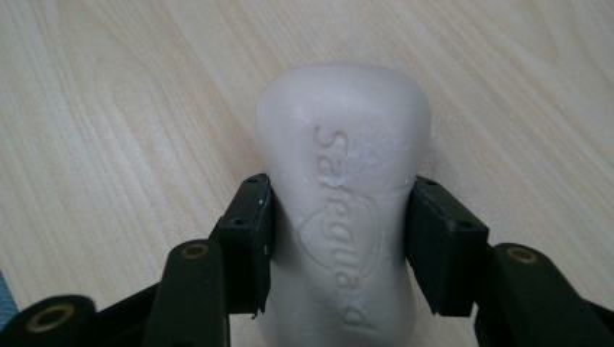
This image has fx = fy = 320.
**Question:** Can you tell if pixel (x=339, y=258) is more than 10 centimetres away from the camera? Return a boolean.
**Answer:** False

